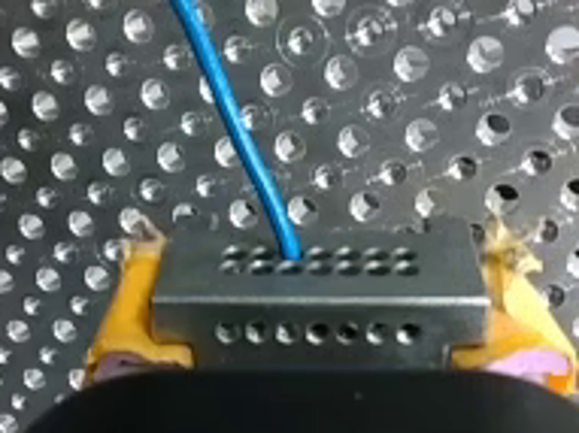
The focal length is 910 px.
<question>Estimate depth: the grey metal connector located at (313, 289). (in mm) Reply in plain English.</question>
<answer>Somewhere near 125 millimetres.</answer>
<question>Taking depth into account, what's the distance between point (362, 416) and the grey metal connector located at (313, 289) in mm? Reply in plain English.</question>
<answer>approx 43 millimetres</answer>
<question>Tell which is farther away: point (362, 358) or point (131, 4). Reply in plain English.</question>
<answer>Probably point (131, 4).</answer>
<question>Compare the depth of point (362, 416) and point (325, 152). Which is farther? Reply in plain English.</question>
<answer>Looks like point (325, 152).</answer>
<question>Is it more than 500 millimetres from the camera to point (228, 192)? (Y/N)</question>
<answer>N</answer>
